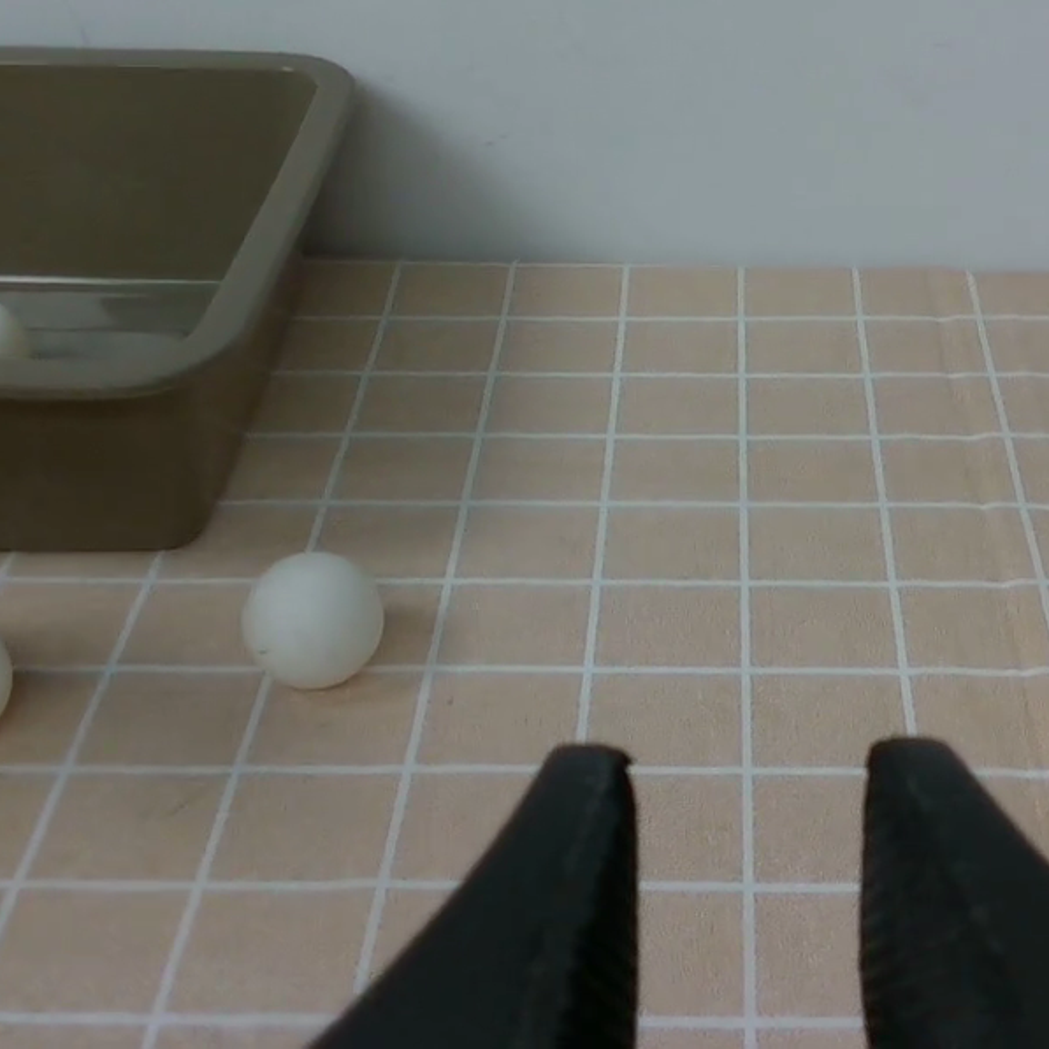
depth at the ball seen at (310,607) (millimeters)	461
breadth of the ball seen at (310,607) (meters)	0.039
